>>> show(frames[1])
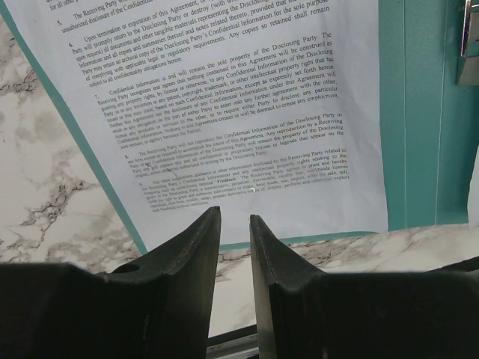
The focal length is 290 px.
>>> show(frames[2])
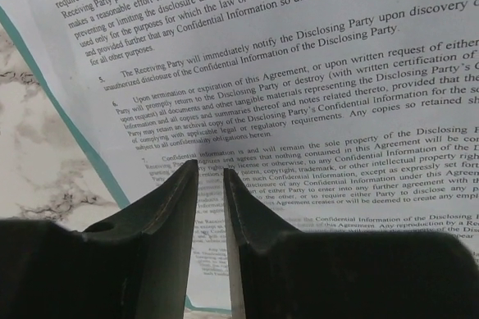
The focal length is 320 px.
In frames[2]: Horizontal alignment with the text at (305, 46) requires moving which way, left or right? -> right
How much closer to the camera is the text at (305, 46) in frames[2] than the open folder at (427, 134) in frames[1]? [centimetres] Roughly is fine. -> 7 cm
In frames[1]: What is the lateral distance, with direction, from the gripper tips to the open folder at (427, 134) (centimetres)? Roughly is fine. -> right 12 cm
